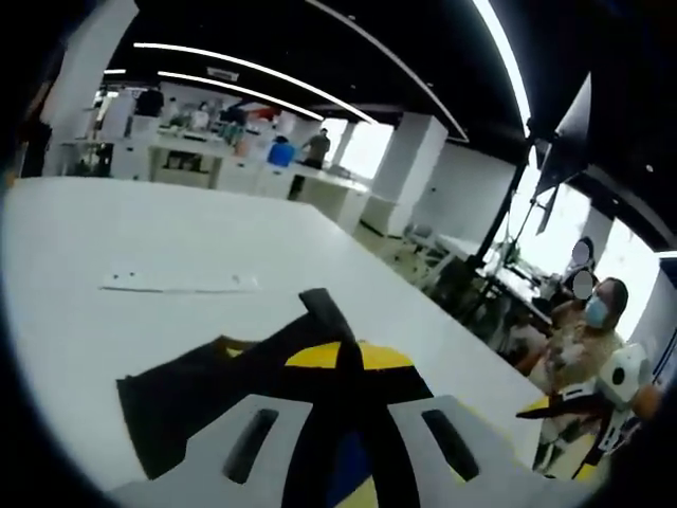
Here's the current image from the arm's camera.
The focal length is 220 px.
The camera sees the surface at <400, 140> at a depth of 160.7 in.
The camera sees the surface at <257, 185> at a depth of 82.2 in.
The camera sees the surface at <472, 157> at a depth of 160.5 in.
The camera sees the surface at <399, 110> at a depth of 167.0 in.
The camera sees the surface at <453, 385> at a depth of 12.0 in.
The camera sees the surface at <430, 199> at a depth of 184.4 in.
